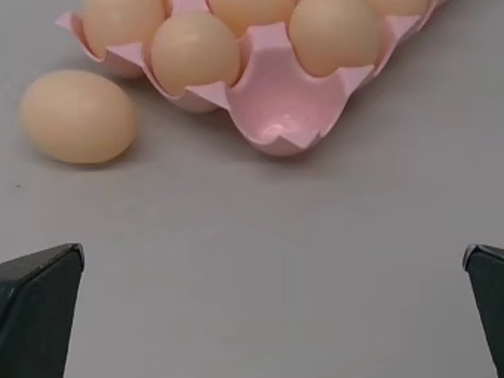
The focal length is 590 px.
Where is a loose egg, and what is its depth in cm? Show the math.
Location: (79, 117)
Edges: (20, 117), (137, 117)
Size in the image = 137 − 20 = 117 px
Actual size ≈ 4.6 cm
Distance = focal length × actual size ÷ size in the image = 590 × 4.6 ÷ 117 = 23.2 cm
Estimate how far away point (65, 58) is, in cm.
29.6
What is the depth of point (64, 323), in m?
0.09
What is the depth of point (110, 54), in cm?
25.0
